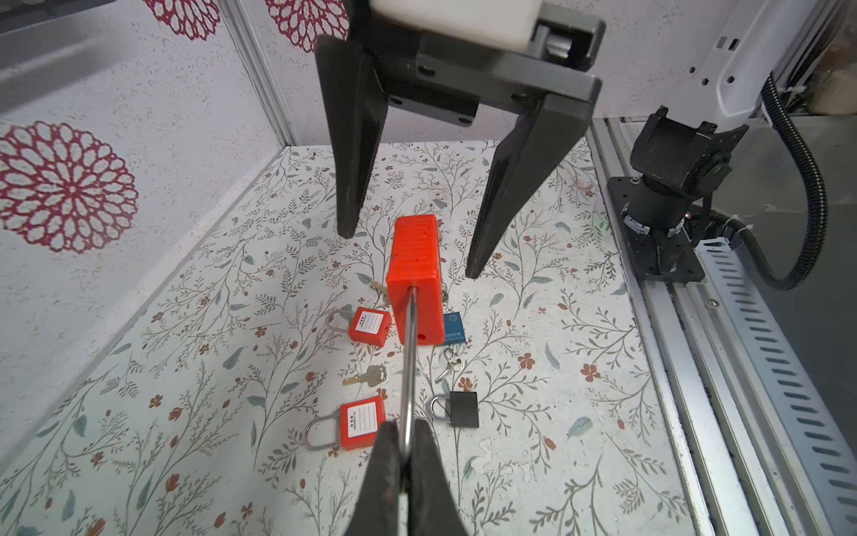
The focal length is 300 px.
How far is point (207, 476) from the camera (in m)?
0.315
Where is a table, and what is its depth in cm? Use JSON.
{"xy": [556, 371], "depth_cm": 32.5}
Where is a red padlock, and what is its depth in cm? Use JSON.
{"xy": [415, 278], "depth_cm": 11.4}
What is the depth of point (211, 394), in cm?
37.5
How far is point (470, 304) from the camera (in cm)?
39.6
